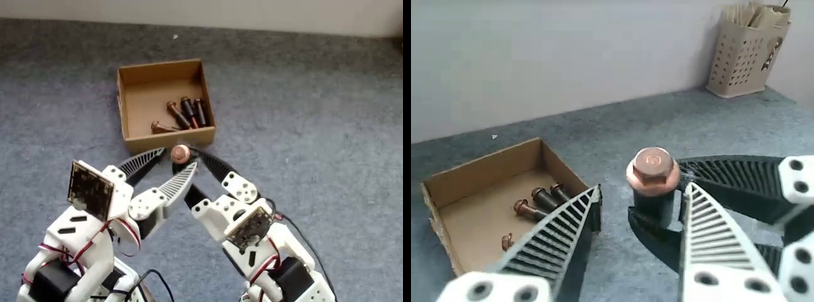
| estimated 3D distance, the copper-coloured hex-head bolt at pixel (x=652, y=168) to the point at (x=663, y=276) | 0.237 m |
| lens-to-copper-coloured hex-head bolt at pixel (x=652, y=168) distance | 0.110 m |
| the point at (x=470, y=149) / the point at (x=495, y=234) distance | 0.172 m |
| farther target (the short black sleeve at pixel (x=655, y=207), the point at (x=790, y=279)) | the short black sleeve at pixel (x=655, y=207) |
